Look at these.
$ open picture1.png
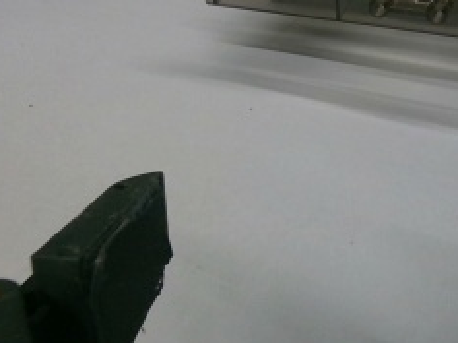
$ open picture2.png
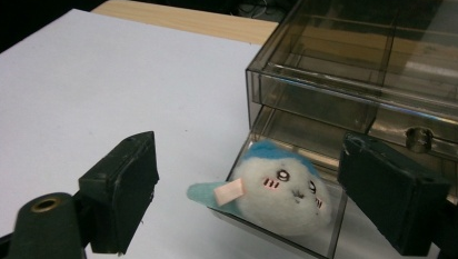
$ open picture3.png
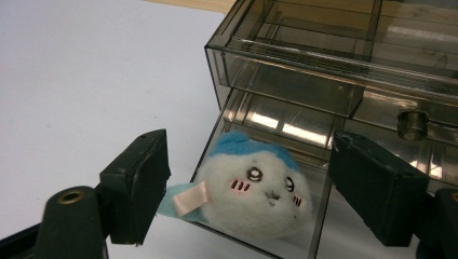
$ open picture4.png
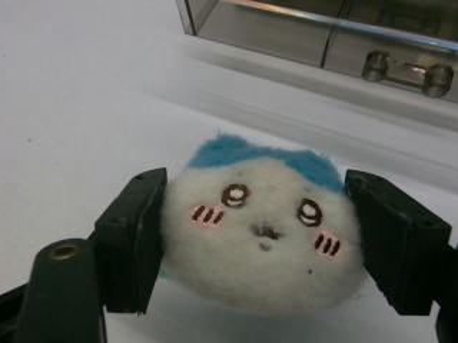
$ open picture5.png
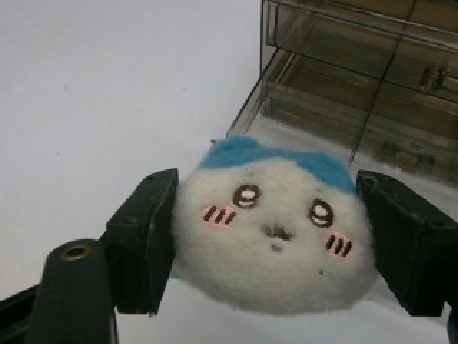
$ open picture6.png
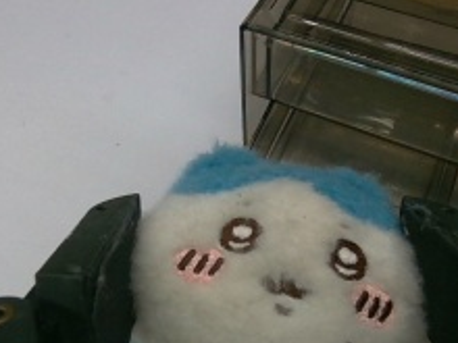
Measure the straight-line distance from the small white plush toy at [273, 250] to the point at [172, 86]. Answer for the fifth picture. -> Roughly 10.0 inches
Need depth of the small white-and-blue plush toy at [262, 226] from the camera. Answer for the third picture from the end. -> Roughly 2.8 inches
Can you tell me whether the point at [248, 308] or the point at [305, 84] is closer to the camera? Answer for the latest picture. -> The point at [248, 308]
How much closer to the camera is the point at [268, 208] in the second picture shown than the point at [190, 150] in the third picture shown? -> 3.0 inches
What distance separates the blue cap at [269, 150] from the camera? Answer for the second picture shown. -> Roughly 6.1 inches
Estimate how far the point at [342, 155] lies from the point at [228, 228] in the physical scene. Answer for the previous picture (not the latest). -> Roughly 7.6 inches
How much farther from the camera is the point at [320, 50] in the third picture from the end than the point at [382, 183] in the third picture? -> 3.1 inches
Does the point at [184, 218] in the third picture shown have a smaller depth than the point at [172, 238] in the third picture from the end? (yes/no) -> No
